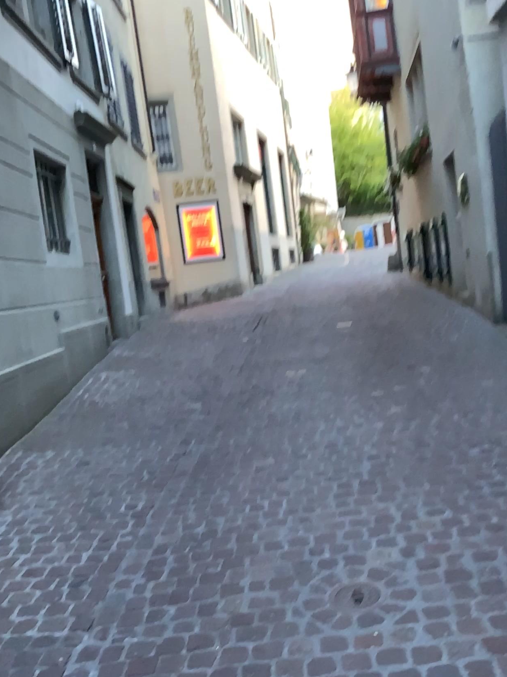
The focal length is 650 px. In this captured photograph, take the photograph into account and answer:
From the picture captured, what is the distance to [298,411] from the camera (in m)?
4.44

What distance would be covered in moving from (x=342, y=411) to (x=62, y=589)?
2201 mm

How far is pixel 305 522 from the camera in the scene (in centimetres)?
283

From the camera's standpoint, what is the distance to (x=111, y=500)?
11.3 feet

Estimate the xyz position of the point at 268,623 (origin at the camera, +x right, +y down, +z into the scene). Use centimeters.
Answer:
(5, 95, 216)

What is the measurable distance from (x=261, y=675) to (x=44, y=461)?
2622 mm

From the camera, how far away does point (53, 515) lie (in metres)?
3.32

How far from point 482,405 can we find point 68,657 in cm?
272

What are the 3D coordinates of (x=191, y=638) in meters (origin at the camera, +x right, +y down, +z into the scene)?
(-0.21, 1.00, 2.16)

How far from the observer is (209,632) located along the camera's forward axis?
85.6 inches

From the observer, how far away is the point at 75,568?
2.77 metres

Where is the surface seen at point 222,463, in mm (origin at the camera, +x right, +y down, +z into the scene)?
(-179, 719, 3724)

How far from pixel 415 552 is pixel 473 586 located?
30 centimetres

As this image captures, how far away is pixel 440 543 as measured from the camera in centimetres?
244

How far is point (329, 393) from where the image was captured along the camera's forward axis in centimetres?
473

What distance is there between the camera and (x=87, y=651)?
2199 millimetres

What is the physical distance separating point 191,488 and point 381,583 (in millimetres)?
1416
